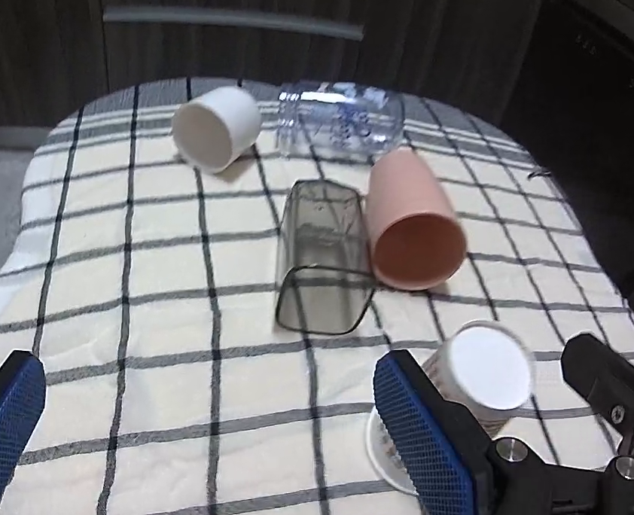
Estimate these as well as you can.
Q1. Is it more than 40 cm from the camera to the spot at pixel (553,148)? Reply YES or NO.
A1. YES.

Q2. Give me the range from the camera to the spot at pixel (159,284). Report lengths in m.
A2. Close to 0.317 m.

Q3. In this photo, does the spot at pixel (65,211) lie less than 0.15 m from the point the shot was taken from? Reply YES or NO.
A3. NO.

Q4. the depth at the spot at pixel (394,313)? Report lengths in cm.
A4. I'd estimate 34.5 cm.

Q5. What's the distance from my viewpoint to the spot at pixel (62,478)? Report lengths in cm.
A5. That's 20.6 cm.

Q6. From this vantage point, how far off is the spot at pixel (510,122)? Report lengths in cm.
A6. Maybe 107.4 cm.

